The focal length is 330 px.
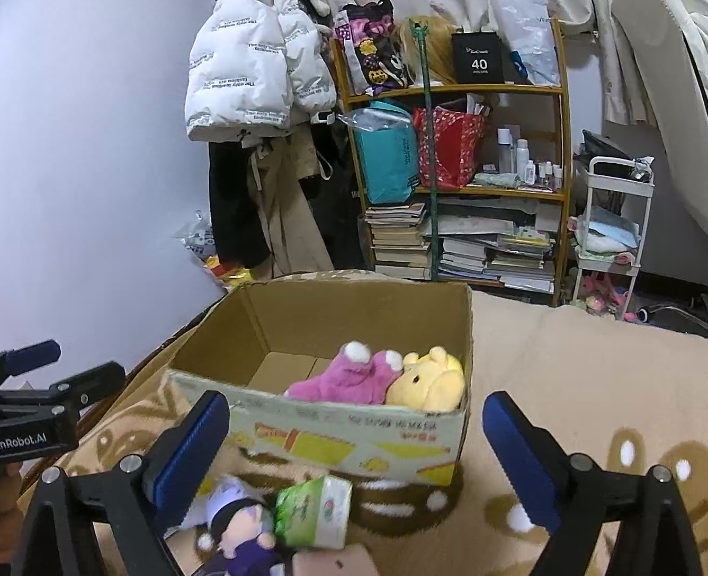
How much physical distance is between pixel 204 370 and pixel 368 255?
3.190 ft

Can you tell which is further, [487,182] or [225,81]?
[487,182]

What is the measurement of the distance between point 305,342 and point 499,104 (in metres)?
1.123

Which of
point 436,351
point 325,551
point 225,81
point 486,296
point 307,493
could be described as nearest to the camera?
point 325,551

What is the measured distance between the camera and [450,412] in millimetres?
176

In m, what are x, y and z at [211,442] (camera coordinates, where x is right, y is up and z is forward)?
(-0.045, -0.048, 0.087)

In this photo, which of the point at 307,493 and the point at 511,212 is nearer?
the point at 307,493

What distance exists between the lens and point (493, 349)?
14.48 inches

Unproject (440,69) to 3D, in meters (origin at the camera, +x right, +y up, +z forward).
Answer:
(0.262, 0.675, 0.819)

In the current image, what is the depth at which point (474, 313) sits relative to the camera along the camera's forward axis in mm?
436

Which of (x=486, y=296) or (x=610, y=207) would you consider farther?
(x=610, y=207)

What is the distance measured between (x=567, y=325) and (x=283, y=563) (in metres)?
0.426

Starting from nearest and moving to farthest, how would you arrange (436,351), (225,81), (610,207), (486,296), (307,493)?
(307,493) → (436,351) → (486,296) → (225,81) → (610,207)

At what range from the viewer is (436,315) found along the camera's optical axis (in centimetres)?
30.8

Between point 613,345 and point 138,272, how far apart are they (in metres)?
1.337

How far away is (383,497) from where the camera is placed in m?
0.237

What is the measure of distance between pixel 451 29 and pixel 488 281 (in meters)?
0.853

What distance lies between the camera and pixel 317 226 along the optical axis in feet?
3.940

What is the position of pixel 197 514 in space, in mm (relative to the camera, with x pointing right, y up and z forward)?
(-138, -195, 210)

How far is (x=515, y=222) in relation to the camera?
99.1 centimetres

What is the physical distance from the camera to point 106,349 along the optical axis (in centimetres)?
92.9

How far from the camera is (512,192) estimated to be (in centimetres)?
88.1

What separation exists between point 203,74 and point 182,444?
0.910m
